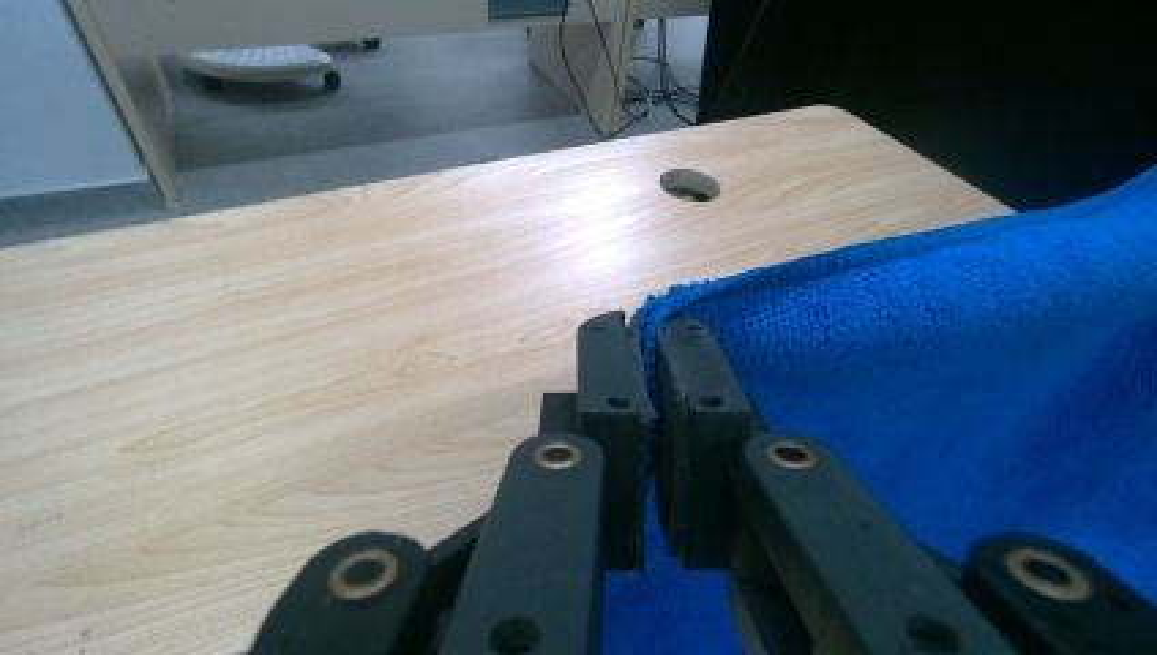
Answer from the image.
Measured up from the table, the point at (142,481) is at 0.0 centimetres.
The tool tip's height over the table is 16.3 centimetres.
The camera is 24.7 centimetres above the table.
